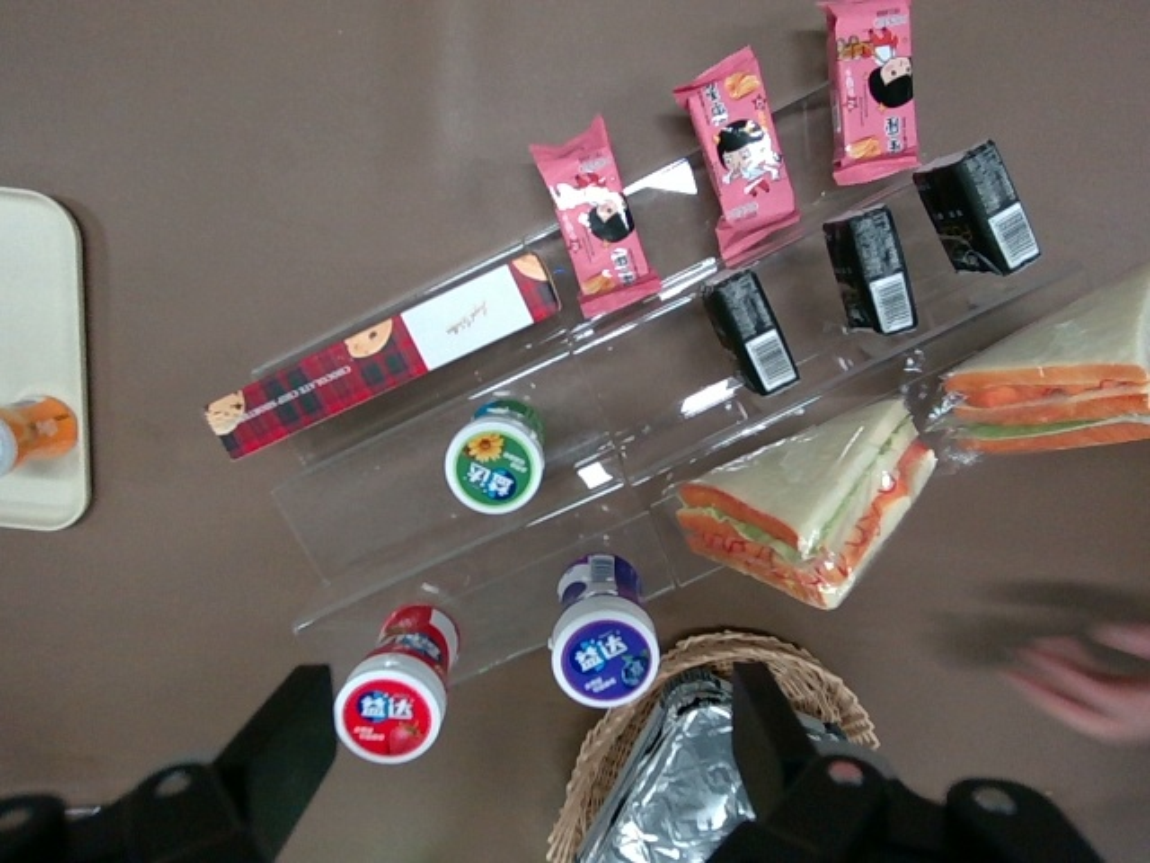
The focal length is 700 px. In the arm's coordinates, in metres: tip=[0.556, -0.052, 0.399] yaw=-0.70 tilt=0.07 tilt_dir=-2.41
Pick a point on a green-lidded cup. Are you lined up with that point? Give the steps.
Green-lidded cup: pixel (496, 464)
Where the gripper would land: (576, 403)
Gap right in the picture ≈ -0.042 m
Gap up in the picture ≈ -0.009 m
Picture right, in the arm's axes = (cos(yaw), sin(yaw)) = (cos(-0.70), sin(-0.70)) = (0.765, -0.644)
Picture up, in the arm's axes = (-sin(yaw), cos(yaw)) = (0.644, 0.765)
Move = gap right * picture right + gap up * picture up = -0.042 * (0.765, -0.644) + (-0.009) * (0.644, 0.765) = (-0.038, 0.020) m
Goal = tip + move = (0.556, -0.052) + (-0.038, 0.020) = (0.518, -0.032) m
Length of the move = sqrt((-0.038)^2 + 0.020^2) = 0.043 m
Lined up (within 0.02 m)? 0.043 >= 0.02, so no
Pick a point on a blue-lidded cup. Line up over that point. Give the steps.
Blue-lidded cup: pixel (606, 653)
Where the gripper would land: (576, 403)
Gap right in the picture ≈ 0.017 m
Gap up in the picture ≈ -0.094 m
Picture right, in the arm's axes = (cos(yaw), sin(yaw)) = (cos(-0.70), sin(-0.70)) = (0.765, -0.644)
Picture up, in the arm's axes = (-sin(yaw), cos(yaw)) = (0.644, 0.765)
Move = gap right * picture right + gap up * picture up = 0.017 * (0.765, -0.644) + (-0.094) * (0.644, 0.765) = (-0.048, -0.083) m
Goal = tip + move = (0.556, -0.052) + (-0.048, -0.083) = (0.508, -0.135) m
Length of the move = sqrt((-0.048)^2 + (-0.083)^2) = 0.096 m
Lined up already (within 0.02 m)? 0.096 >= 0.02, so no
